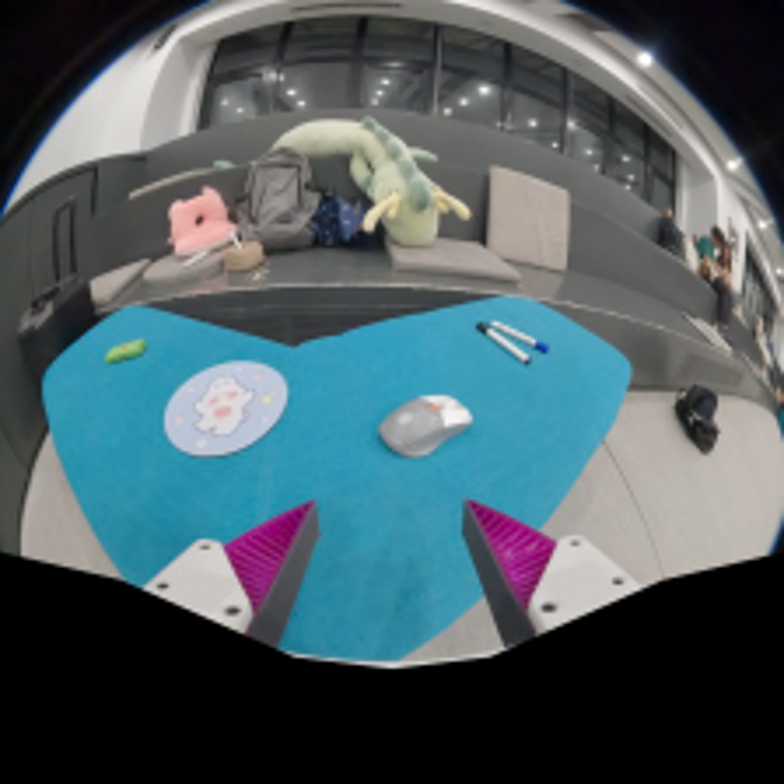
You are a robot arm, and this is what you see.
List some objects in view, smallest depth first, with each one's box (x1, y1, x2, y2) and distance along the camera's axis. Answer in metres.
- gray computer mouse: [378, 396, 472, 458]; 0.351 m
- round blue mouse pad: [164, 360, 287, 458]; 0.389 m
- green dragon plush toy: [273, 116, 469, 245]; 0.897 m
- gray backpack: [234, 147, 322, 252]; 0.952 m
- pink plush toy: [168, 189, 234, 256]; 0.972 m
- beige cushion: [385, 238, 522, 280]; 1.032 m
- dark blue bag: [312, 196, 378, 245]; 1.045 m
- beige cushion: [486, 168, 570, 270]; 1.178 m

